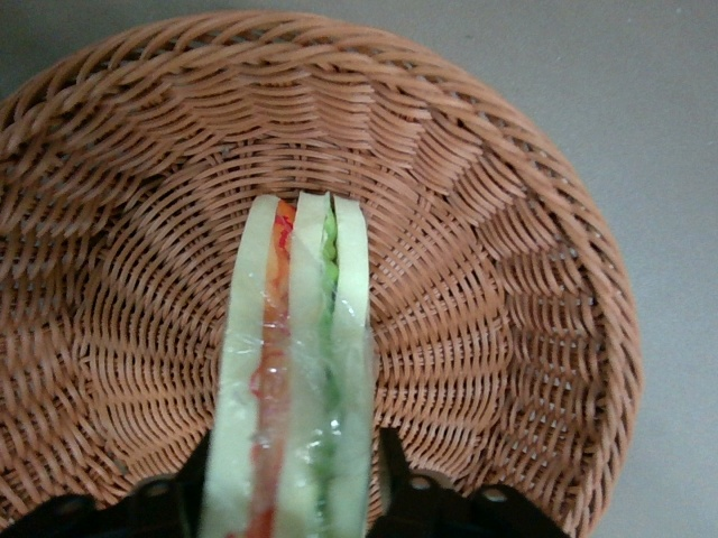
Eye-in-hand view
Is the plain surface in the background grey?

Yes, it's grey.

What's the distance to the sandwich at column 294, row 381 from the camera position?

143 millimeters

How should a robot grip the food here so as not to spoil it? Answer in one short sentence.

Hold it gently by its sides, without squeezing hard enough to crush the soft bread or push out the filling.

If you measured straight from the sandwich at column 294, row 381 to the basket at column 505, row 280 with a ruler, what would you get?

110 millimeters

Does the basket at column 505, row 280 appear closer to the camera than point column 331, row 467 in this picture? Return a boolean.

False

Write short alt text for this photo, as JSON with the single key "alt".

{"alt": "A wrapped sandwich between black gripper fingers over a round brown wicker basket"}

